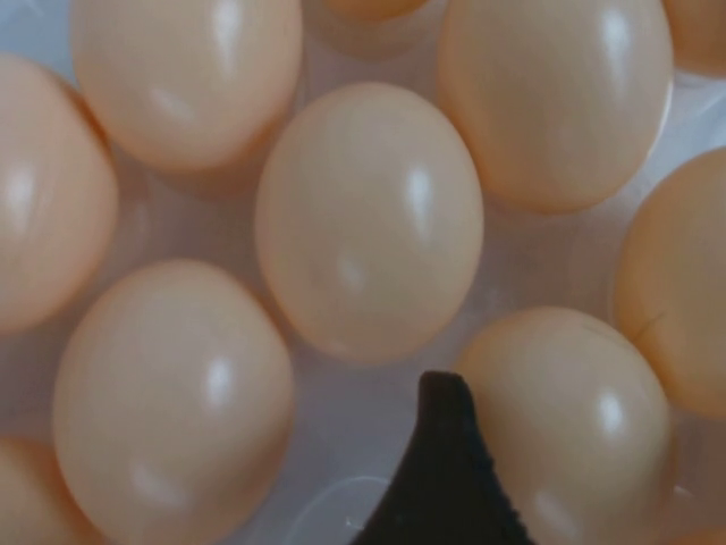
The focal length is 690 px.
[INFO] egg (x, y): x=574, y=437
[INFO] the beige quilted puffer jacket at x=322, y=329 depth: Not found
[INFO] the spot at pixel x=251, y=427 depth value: 11.6 centimeters
